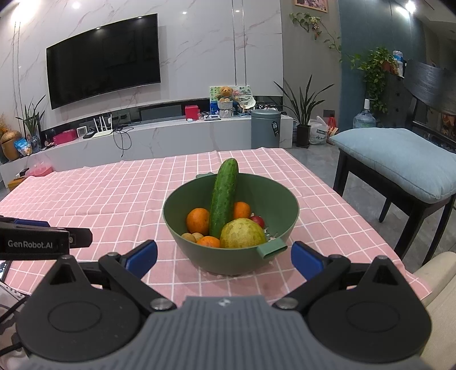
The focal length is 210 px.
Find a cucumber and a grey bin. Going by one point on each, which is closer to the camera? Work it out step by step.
Cucumber: pixel (224, 202), depth ~ 33.3 cm
Grey bin: pixel (265, 128), depth ~ 163.4 cm
Depths: 33.3 < 163.4
Closer to the camera: cucumber
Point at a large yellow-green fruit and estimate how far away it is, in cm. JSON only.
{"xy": [242, 233], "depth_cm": 25.8}
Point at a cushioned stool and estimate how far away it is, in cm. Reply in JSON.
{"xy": [399, 159], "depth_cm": 40.4}
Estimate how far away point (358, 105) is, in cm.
208.3
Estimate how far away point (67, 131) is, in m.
1.739
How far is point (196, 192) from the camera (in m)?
0.374
